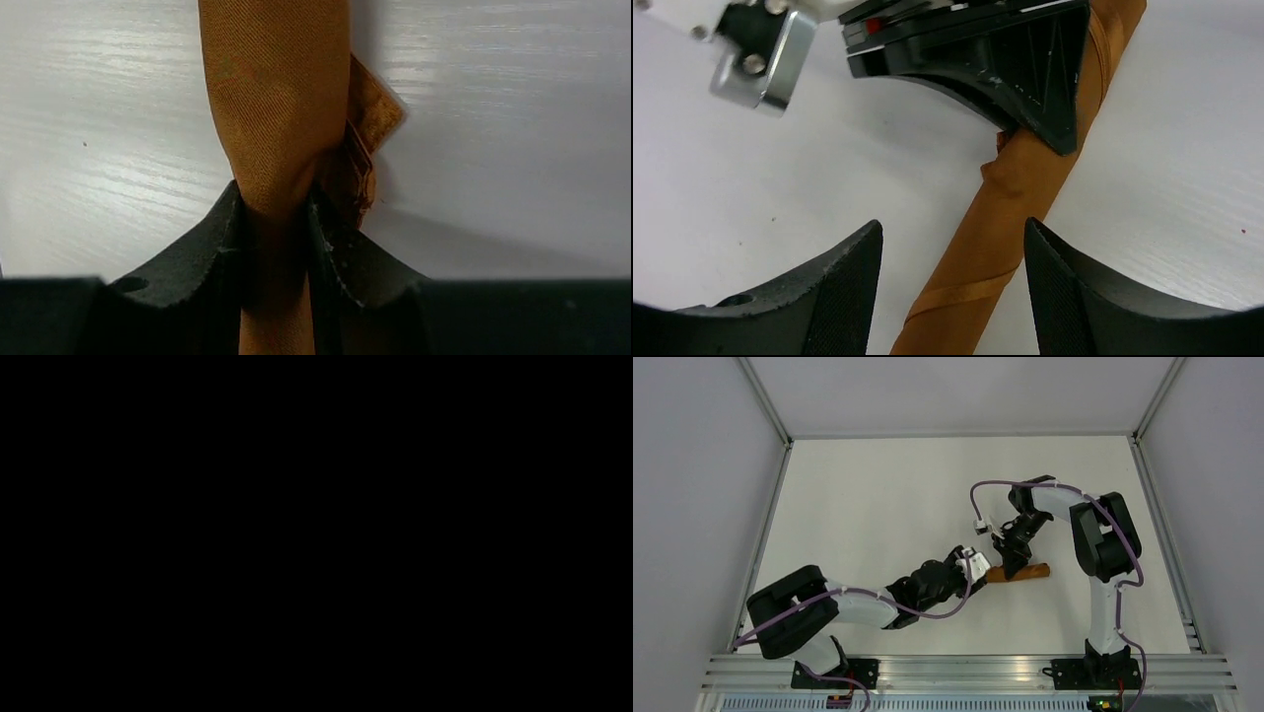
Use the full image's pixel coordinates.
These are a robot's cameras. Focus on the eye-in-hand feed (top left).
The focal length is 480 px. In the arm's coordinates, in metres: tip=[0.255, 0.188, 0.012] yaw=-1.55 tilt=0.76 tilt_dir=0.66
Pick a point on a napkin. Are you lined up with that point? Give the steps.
Napkin: pixel (273, 21)
Spot straight below the gripper: (290, 188)
Offset right in the picture ≈ 0.011 m (as if seen from straight overhead; perspective puts the point's pixel left of the landing spot)
Offset up in the picture ≈ 0.055 m
Picture right, in the arm's axes = (cos(yaw), sin(yaw)) = (cos(-1.55), sin(-1.55)) = (0.021, -1.000)
Picture up, in the arm's axes = (-sin(yaw), cos(yaw)) = (1.000, 0.021)
Move = offset right · picture right + offset up · picture up = 0.011 · (0.021, -1.000) + 0.055 · (1.000, 0.021) = (0.055, -0.010) m
Target = tip + move = (0.255, 0.188) + (0.055, -0.010) = (0.310, 0.178) m
Length of the move = √(0.055² + (-0.010)²) = 0.056 m
Lined up (within 0.02 m)? 0.056 ≥ 0.02, so no
